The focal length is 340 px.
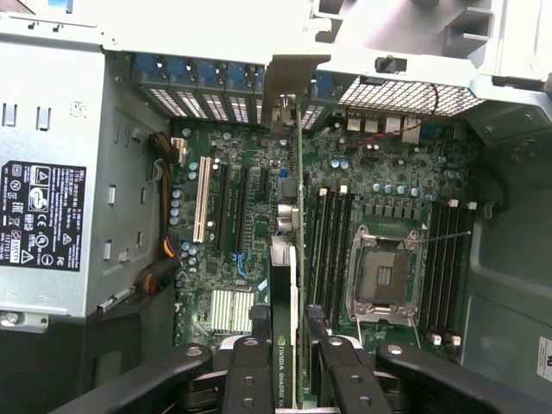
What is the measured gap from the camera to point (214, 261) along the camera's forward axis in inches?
13.83

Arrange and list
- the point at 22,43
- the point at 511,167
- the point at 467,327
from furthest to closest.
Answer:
the point at 467,327 → the point at 511,167 → the point at 22,43

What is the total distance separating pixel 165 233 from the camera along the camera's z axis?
335mm

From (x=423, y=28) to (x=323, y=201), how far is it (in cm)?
22.4

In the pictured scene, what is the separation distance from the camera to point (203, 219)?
1.115 feet

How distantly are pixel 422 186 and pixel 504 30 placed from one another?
0.207 m

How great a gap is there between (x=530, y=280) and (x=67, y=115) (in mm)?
366

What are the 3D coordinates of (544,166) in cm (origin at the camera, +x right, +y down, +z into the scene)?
(22.1, -3.7, 27.4)

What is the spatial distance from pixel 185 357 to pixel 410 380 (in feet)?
0.213

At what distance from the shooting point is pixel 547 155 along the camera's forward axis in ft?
0.894

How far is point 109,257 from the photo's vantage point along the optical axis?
9.13 inches

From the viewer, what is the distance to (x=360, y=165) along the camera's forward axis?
1.162 ft

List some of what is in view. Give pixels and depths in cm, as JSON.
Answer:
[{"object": "motherboard", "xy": [388, 190], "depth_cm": 35.3}, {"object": "gpu", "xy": [283, 285], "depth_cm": 13.3}]

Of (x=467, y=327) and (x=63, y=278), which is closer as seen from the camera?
(x=63, y=278)

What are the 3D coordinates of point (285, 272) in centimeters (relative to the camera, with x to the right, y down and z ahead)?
(0.4, 2.4, 13.3)

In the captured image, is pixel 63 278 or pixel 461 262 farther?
pixel 461 262

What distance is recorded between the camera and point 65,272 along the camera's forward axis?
0.677ft

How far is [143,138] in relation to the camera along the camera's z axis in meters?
0.278
